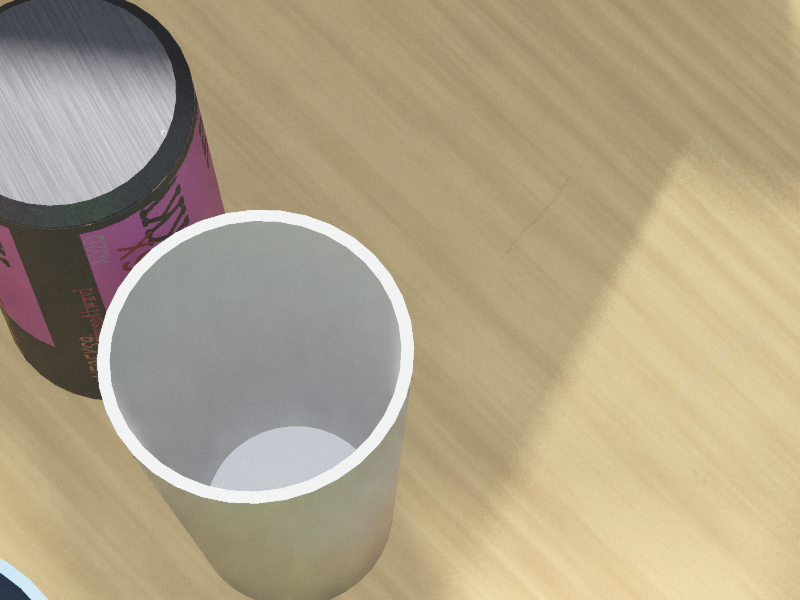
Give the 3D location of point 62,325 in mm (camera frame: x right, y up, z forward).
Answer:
(-88, -7, 854)

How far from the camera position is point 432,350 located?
0.906 m

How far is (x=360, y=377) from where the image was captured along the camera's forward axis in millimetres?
850

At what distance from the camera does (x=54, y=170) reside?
0.798 meters

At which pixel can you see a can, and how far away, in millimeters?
(89, 170), 797 millimeters

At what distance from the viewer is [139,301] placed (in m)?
0.801

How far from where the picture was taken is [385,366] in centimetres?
82.3

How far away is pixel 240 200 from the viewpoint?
92.7 cm

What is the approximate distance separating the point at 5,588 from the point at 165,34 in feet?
0.467

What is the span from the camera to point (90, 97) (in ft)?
2.642

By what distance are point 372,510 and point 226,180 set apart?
143 millimetres

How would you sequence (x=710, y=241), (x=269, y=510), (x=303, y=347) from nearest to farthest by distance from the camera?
(x=269, y=510) < (x=303, y=347) < (x=710, y=241)

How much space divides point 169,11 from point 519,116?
0.354ft

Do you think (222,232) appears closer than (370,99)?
Yes

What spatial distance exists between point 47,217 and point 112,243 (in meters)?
0.022

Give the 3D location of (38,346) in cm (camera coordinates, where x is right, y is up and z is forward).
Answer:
(-9.7, -1.2, 87.8)

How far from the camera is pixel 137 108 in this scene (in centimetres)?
80.3

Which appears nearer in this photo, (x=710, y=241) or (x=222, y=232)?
(x=222, y=232)
